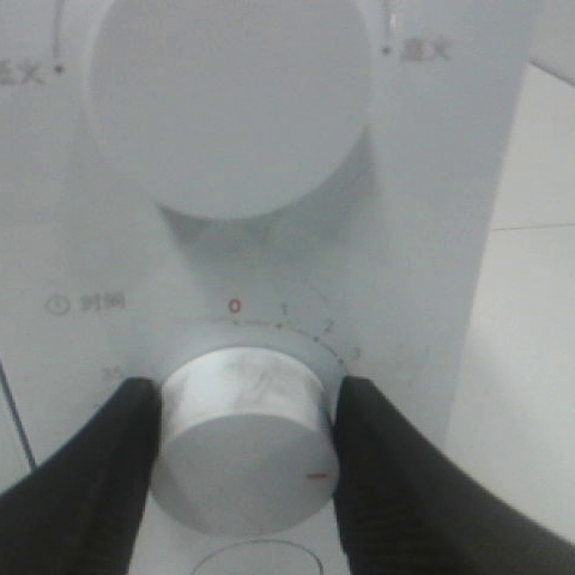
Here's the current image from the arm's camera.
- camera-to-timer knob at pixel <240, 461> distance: 10.7 centimetres
